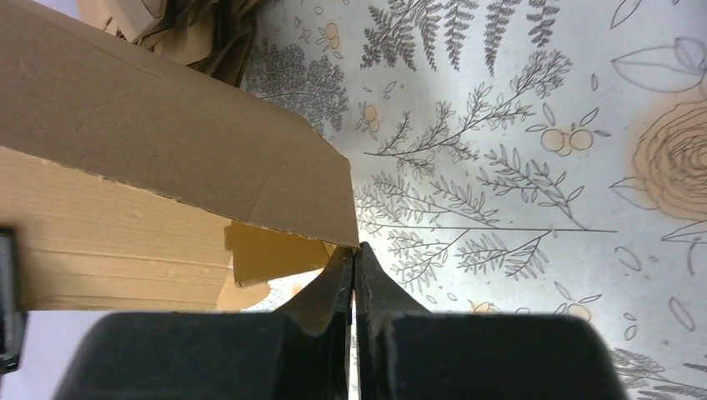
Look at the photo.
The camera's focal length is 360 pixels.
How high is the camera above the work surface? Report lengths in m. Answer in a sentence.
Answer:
It's 0.163 meters up.
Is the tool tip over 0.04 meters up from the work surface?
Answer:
Yes
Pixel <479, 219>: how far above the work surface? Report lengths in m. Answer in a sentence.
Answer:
It's 0.000 meters up.
